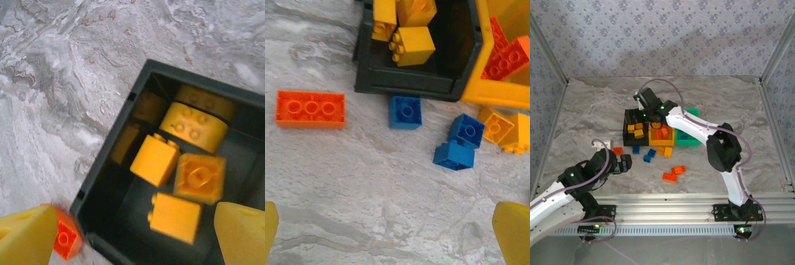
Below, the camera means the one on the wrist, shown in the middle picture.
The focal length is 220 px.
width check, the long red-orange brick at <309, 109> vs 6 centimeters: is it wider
no
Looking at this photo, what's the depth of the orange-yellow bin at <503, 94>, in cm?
25.2
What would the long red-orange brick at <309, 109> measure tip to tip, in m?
0.063
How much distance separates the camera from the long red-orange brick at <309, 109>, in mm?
212
